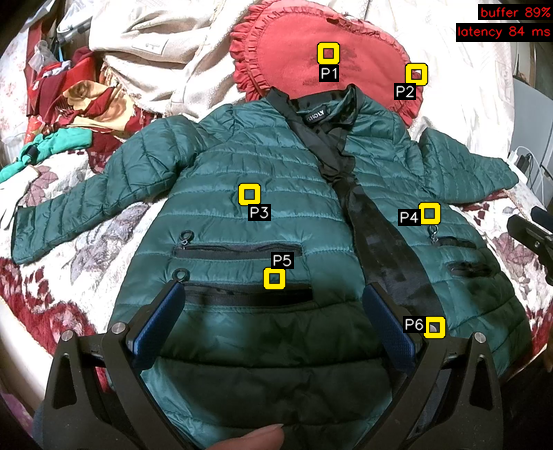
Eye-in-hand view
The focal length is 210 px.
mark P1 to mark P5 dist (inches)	16.6
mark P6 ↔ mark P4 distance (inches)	9.5
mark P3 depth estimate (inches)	9.5
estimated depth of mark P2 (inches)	13.4
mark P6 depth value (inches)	2.5
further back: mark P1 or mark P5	mark P1
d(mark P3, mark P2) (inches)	20.8
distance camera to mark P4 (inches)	9.5
